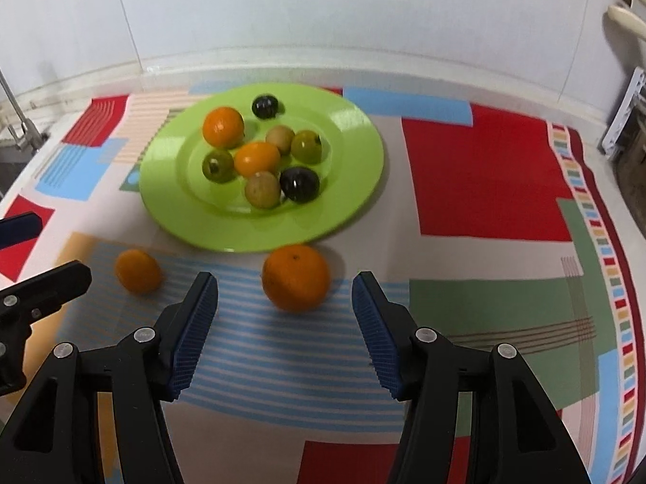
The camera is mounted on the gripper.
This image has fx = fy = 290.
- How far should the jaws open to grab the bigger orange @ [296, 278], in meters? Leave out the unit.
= 0.040
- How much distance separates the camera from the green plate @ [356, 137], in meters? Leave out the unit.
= 0.258
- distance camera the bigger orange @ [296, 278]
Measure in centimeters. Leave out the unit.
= 15.8
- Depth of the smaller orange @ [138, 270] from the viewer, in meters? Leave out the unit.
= 0.175
